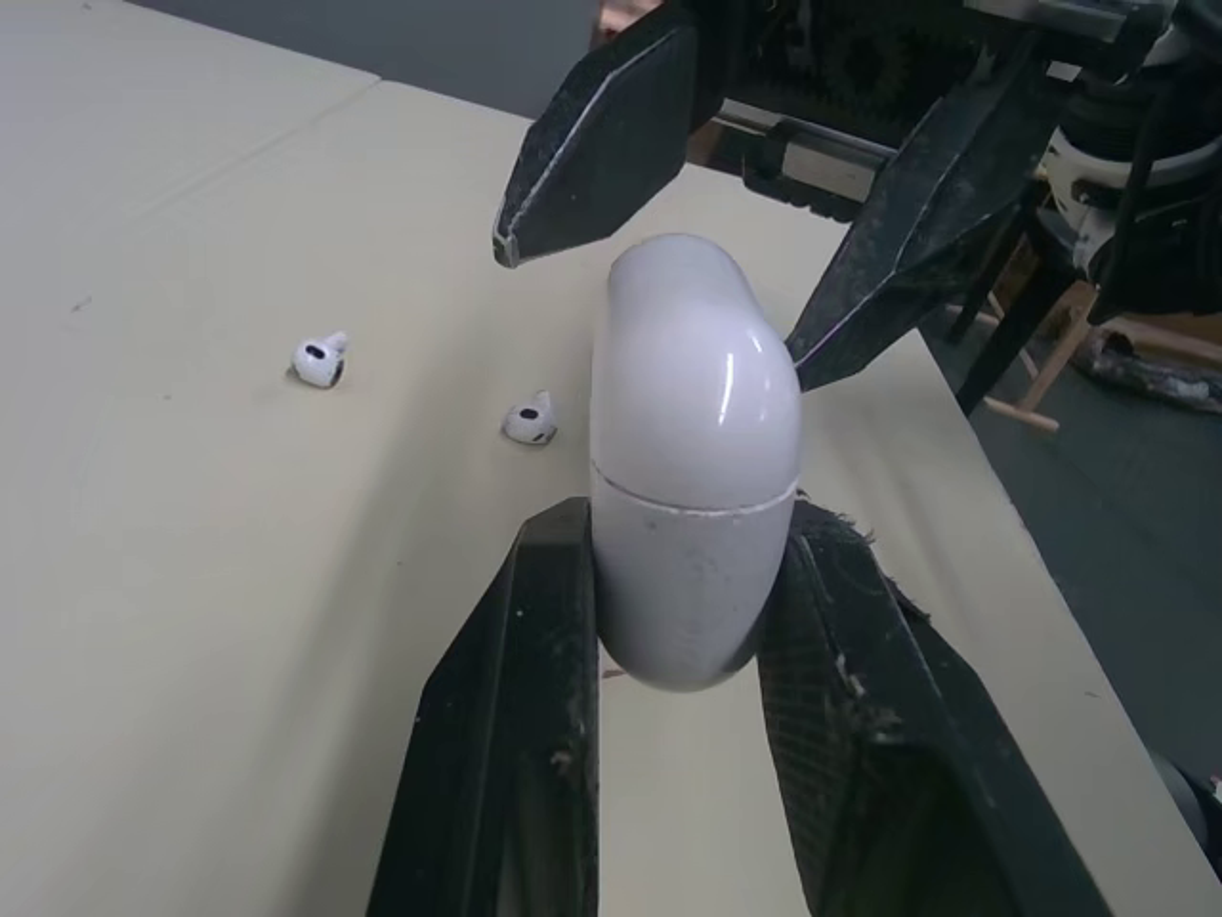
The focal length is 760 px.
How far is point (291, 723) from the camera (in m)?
0.150
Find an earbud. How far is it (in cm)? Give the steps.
Pixel: (527, 425)
Edge pixels: (502, 426), (554, 415)
Span in pixels = sqrt((554 - 502)^2 + (426 - 415)^2) = 53 px
Physical span ≈ 1.7 cm
Depth = focal length * physical span / span in pixels = 760 * 1.7 / 53 = 24.4 cm
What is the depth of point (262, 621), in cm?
16.7
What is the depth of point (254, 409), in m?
0.225
